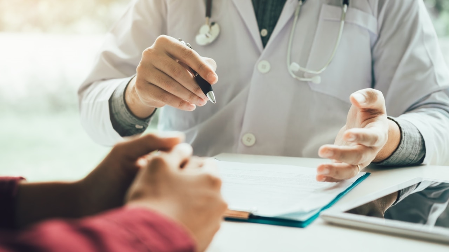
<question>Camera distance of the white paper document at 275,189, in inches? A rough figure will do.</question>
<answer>~29 in.</answer>
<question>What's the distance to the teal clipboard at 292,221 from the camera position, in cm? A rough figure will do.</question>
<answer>~65 cm.</answer>
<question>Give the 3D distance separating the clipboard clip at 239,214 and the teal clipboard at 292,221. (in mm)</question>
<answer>~64 mm.</answer>
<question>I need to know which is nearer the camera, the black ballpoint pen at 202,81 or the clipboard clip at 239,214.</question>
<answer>The clipboard clip.</answer>
